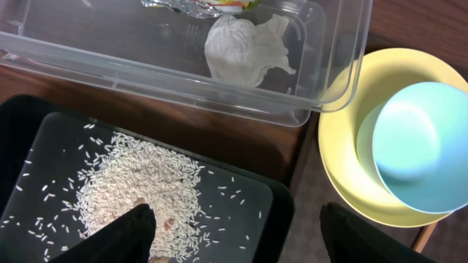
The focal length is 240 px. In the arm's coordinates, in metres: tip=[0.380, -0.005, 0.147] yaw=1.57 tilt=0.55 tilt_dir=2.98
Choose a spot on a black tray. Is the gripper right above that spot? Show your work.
Black tray: pixel (41, 126)
Where the gripper would land: (220, 176)
Error right in the picture ≈ -0.181 m
Error up in the picture ≈ 0.048 m
Picture right, in the arm's axes = (cos(yaw), sin(yaw)) = (cos(1.57), sin(1.57)) = (0.001, 1.000)
Picture up, in the arm's axes = (-sin(yaw), cos(yaw)) = (-1.000, 0.001)
Move = error right × picture right + error up × picture up = -0.181 × (0.001, 1.000) + 0.048 × (-1.000, 0.001) = (-0.048, -0.181) m
Goal = tip + move = (0.380, -0.005) + (-0.048, -0.181) = (0.332, -0.186) m
Distance to move = √((-0.048)² + (-0.181)²) = 0.187 m
Lined up (within 0.02 m)? 0.187 ≥ 0.02, so no
